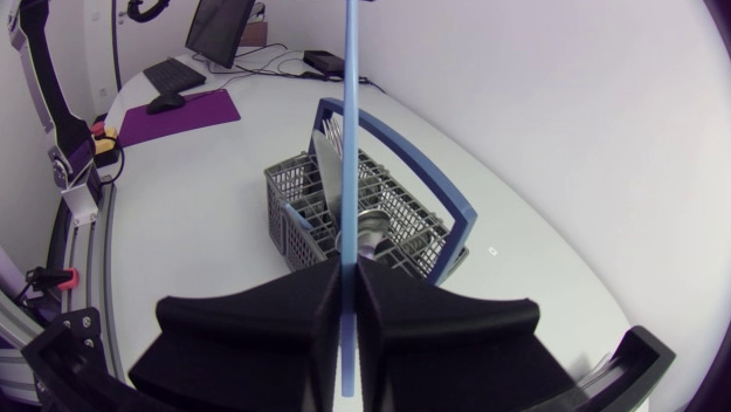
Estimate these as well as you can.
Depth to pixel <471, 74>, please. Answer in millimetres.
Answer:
656 mm
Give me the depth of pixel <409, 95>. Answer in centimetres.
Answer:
87.1 cm
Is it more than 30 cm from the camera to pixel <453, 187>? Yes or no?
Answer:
no
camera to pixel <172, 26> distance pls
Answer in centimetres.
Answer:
143.4 cm
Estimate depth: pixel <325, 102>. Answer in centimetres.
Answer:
28.0 cm
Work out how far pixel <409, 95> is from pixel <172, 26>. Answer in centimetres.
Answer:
222.2 cm
